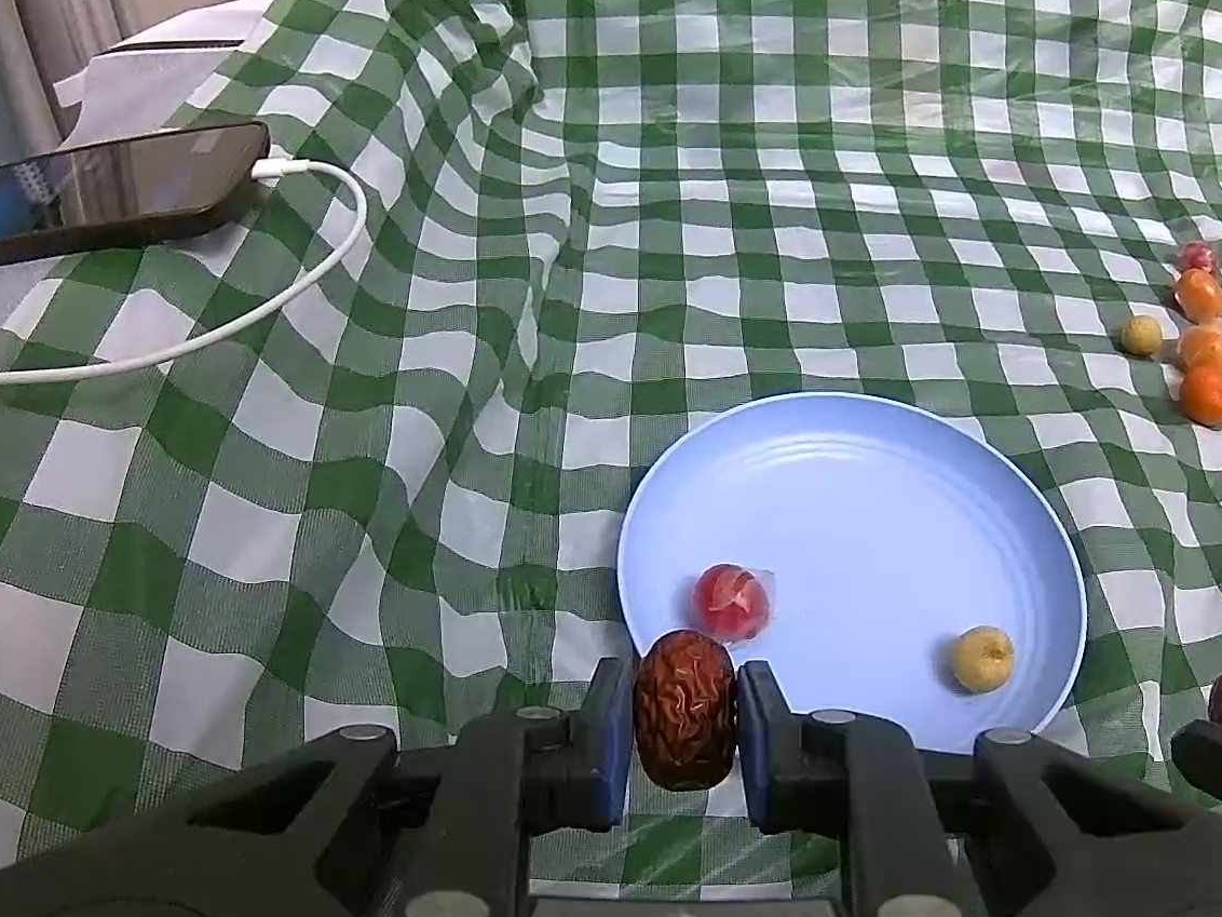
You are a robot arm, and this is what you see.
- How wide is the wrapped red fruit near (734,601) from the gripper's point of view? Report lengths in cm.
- 3.1 cm
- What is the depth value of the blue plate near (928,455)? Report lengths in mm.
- 377 mm
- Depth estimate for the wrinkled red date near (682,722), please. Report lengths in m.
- 0.131 m
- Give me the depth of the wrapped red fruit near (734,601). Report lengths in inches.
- 12.1 in
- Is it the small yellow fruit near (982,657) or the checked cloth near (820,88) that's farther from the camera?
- the checked cloth
